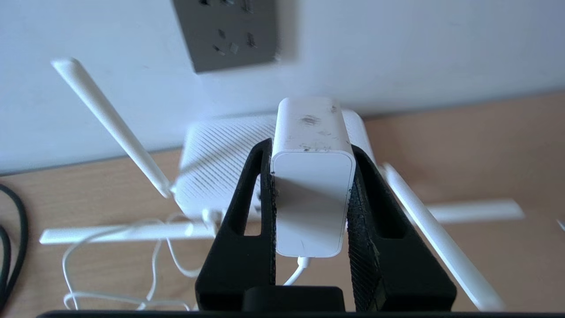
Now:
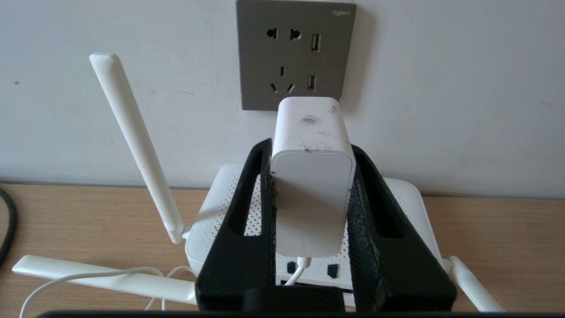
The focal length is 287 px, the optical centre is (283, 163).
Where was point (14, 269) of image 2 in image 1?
[41, 242]
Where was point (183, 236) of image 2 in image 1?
[171, 190]
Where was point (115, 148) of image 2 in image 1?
[90, 127]
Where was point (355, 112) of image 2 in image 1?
[295, 58]
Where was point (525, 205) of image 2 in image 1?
[452, 111]
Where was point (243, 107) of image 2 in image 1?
[196, 71]
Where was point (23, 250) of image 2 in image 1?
[39, 227]
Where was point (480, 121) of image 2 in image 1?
[403, 47]
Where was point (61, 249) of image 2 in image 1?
[72, 220]
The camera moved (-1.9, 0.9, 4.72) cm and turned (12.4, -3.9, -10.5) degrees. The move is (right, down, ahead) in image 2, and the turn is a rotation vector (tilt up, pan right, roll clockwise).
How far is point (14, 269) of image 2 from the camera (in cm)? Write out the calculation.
In image 1: (41, 242)
Lens distortion: small
Corrected for the turn = (41, 242) rotated by (-12.4, 3.9, 10.5) degrees = (42, 261)
Parallax in x = 42 - 14 = 28 px
Pixels from centre = 42 - 283 = -241 px
Depth = (focal length * move right - pixels from centre * move ahead) / parallax = (287 * (-1.9) - (-241) * 4.72) / 28 = (-545.3 - (-1137.52)) / 28 = 592.22 / 28 = 21.2 cm
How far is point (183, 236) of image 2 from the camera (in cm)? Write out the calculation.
In image 1: (171, 190)
Lens distortion: small
Corrected for the turn = (171, 190) rotated by (-12.4, 3.9, 10.5) degrees = (181, 233)
Parallax in y = 233 - 236 = -3 px, too small to triangulate
Depth by eye ~ 25.6 cm
